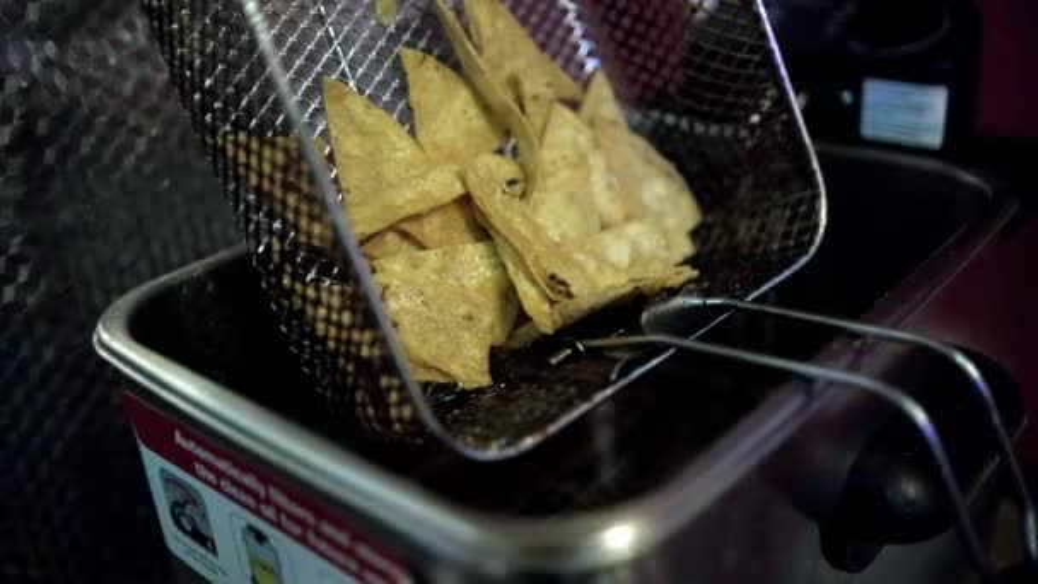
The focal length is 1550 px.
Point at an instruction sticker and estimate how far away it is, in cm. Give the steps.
Location: (903, 113)
Edge pixels: (863, 105), (944, 122)
Apparent size = √((944 - 863)² + (122 - 105)²) = 83 px
Actual size ≈ 4.1 cm
Depth = focal length × actual size / apparent size = 1550 × 4.1 / 83 = 76.6 cm
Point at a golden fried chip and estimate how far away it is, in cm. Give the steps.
Location: (577, 304)
Edge pixels: (519, 297), (695, 274)
Apparent size = √((695 - 519)² + (297 - 274)²) = 177 px
Actual size ≈ 7.5 cm
Depth = focal length × actual size / apparent size = 1550 × 7.5 / 177 = 65.7 cm
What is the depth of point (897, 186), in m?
0.76
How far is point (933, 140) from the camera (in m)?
0.75
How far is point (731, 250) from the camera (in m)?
0.74
